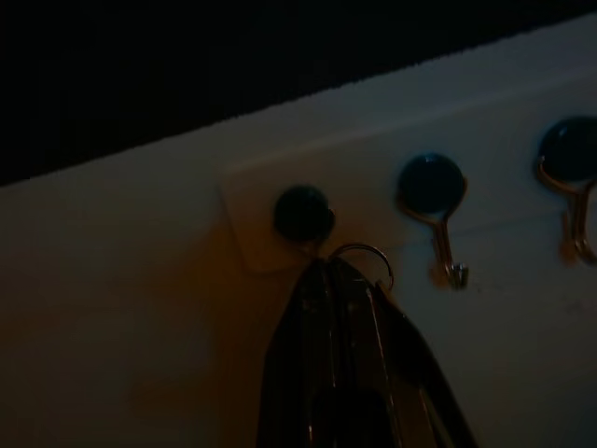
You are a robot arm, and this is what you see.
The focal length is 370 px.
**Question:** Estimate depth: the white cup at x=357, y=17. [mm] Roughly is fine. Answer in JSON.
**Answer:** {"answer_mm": null}

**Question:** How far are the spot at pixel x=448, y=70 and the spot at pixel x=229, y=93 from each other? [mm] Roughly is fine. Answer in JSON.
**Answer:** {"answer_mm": 80}

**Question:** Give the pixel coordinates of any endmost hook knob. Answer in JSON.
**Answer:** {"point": [303, 211]}

